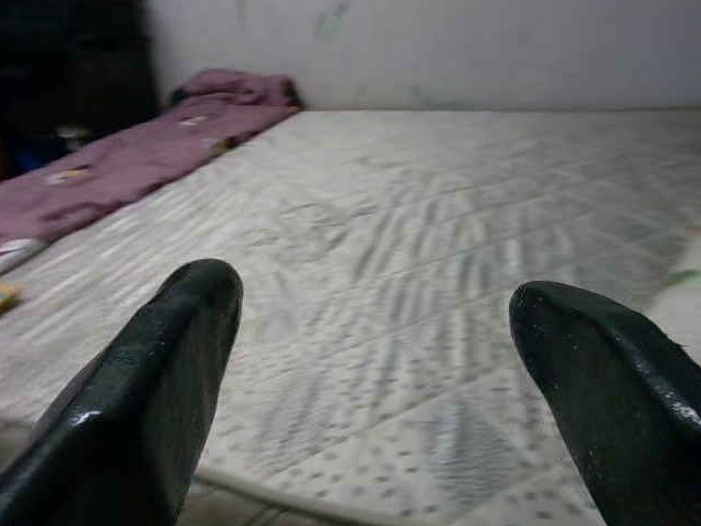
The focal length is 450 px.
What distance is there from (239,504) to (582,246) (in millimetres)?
545

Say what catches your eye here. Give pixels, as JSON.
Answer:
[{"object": "pale wall", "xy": [439, 42]}, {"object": "purple blanket", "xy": [128, 153]}]

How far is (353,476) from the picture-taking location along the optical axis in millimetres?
348

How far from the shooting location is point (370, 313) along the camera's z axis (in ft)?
1.723

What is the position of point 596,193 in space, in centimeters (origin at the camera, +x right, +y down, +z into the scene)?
(44.0, -12.3, 79.8)

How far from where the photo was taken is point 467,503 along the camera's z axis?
1.060 feet

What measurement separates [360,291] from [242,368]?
0.179m

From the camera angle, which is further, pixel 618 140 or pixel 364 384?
pixel 618 140

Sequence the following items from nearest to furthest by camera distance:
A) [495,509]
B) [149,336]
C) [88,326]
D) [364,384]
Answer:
[149,336], [495,509], [364,384], [88,326]

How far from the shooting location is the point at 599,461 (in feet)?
0.241

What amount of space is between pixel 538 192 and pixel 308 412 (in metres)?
0.615

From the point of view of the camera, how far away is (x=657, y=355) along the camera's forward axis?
64 millimetres

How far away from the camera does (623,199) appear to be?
77.5 centimetres

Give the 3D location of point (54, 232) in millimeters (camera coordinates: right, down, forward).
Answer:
(-510, -52, 772)

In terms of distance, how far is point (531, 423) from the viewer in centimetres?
37.8

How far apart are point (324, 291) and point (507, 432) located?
28.1 cm

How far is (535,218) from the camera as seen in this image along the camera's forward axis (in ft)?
2.367

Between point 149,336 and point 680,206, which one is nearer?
point 149,336
